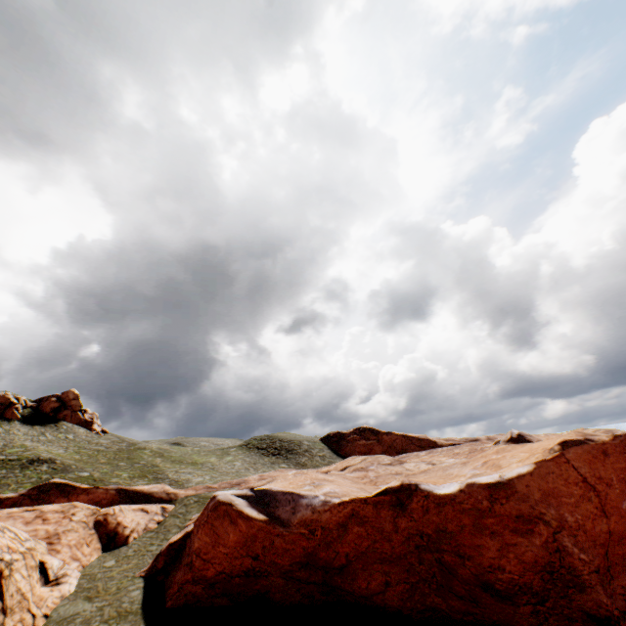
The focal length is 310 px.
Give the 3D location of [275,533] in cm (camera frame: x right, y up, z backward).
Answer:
(-201, -1176, -1669)

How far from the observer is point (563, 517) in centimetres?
1455

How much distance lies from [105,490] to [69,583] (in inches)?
462

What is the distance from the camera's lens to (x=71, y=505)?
24.5 m

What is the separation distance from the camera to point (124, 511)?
26.5 m

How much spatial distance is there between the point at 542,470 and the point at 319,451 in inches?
1897

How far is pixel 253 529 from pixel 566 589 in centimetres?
1498

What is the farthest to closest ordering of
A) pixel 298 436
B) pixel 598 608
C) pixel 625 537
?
pixel 298 436, pixel 625 537, pixel 598 608

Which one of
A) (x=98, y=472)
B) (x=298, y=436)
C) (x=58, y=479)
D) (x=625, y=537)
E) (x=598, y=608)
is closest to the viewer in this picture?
(x=598, y=608)

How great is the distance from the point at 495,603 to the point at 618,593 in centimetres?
539

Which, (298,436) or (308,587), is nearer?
(308,587)

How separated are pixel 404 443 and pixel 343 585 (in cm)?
4749

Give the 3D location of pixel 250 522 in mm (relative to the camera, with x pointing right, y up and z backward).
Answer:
(-3404, -11500, -17156)

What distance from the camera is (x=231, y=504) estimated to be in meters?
17.8

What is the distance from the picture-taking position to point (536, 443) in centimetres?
1992

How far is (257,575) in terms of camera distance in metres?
17.1

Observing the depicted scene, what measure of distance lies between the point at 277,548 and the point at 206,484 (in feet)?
75.1

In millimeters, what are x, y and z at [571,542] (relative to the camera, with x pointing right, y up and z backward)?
(11804, -10465, -14281)

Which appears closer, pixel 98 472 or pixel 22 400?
pixel 98 472

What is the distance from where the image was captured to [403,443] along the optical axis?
197 ft

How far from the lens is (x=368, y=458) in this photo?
2808 centimetres

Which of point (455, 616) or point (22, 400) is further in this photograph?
point (22, 400)

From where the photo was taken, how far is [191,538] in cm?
1950
